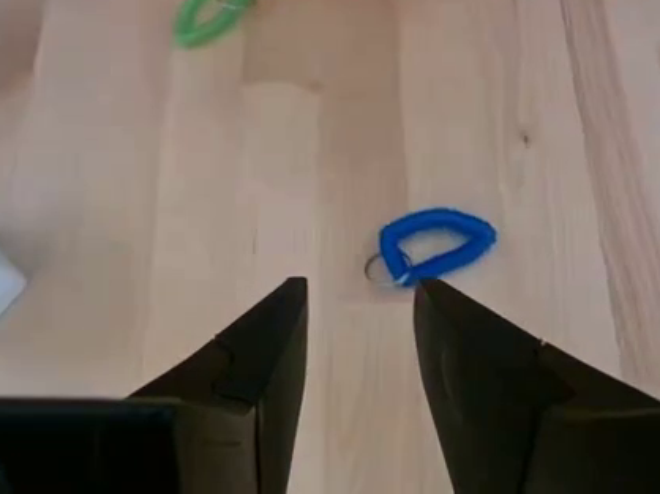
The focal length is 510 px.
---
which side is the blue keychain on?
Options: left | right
right
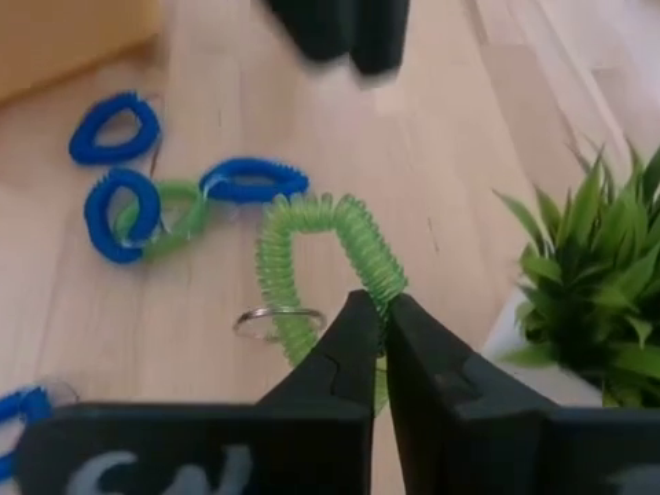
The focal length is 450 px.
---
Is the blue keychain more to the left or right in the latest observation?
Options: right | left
left
